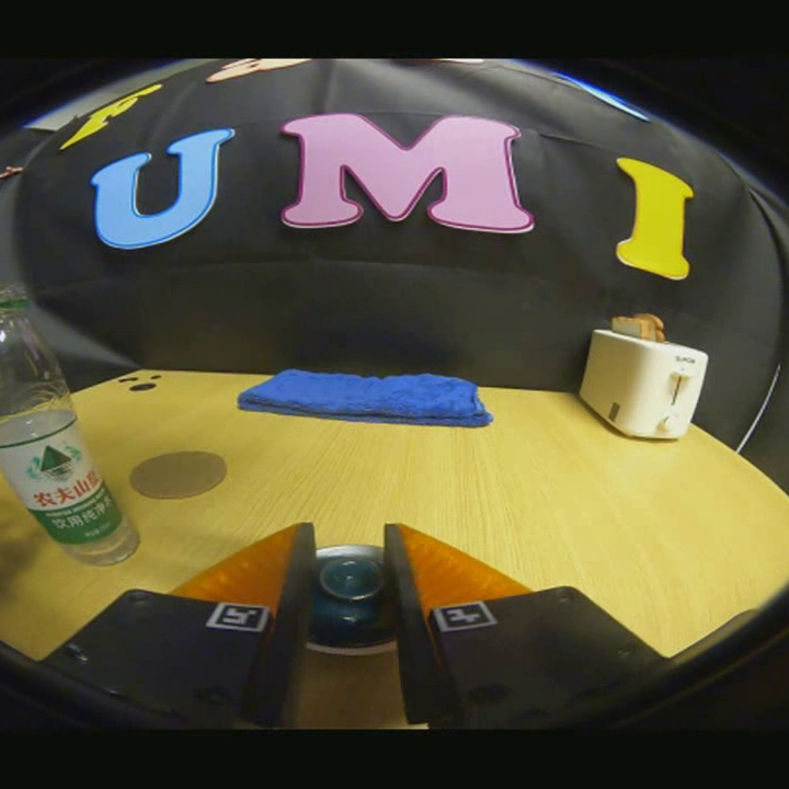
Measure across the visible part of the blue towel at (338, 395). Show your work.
Actual size ~ 38.2 cm
Endpoints: (245, 392), (480, 401)
Size in pixels = sqrt((480 - 245)**2 + (401 - 392)**2) = 235 px
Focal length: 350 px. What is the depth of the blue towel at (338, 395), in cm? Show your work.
Distance from the camera = focal length * actual size / size in pixels = 350 * 38.2 / 235 = 56.9 cm
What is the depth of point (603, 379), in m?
0.493
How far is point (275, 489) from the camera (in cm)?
32.7
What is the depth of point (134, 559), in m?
0.207
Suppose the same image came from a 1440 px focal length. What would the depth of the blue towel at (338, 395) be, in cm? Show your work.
Distance from the camera = focal length * actual size / size in pixels = 1440 * 38.2 / 235 = 234.1 cm
